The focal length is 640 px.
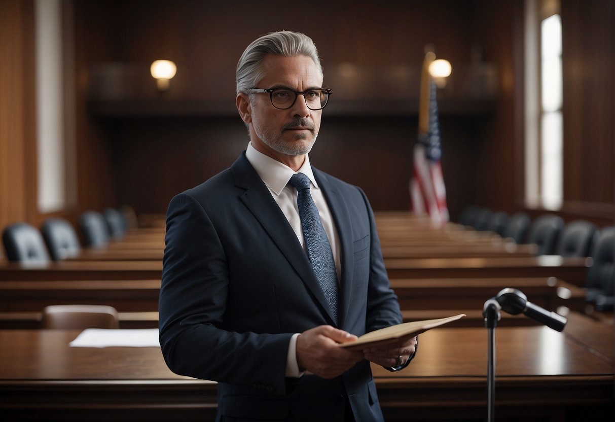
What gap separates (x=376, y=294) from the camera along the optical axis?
1618 mm

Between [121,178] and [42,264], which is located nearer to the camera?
[42,264]

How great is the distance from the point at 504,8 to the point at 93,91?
6.93 meters

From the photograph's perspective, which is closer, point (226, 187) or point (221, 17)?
point (226, 187)

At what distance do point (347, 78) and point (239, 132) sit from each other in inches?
92.2

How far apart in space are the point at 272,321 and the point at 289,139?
40 centimetres

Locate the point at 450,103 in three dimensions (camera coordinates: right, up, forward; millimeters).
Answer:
(2394, 1804, 10750)

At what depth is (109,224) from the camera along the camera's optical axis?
9.29m

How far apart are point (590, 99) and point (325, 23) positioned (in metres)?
5.86

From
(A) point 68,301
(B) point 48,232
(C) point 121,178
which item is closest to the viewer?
(A) point 68,301

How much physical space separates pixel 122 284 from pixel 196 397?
194cm

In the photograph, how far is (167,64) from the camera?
1009cm

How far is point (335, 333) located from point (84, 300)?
283 cm

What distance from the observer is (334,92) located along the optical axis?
10977 millimetres

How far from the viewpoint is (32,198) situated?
834 cm

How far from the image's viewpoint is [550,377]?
1.86 metres

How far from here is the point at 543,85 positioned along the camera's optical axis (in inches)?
377

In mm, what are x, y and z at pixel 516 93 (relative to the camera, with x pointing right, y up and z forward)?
(3236, 1822, 9922)

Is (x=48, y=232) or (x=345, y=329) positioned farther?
(x=48, y=232)

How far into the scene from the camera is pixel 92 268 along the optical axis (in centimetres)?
411

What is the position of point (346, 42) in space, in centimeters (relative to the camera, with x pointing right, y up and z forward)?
(74, 321, 1226)

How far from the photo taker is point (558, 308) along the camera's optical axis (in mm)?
3447

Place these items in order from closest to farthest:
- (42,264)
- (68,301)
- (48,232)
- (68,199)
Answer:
1. (68,301)
2. (42,264)
3. (48,232)
4. (68,199)
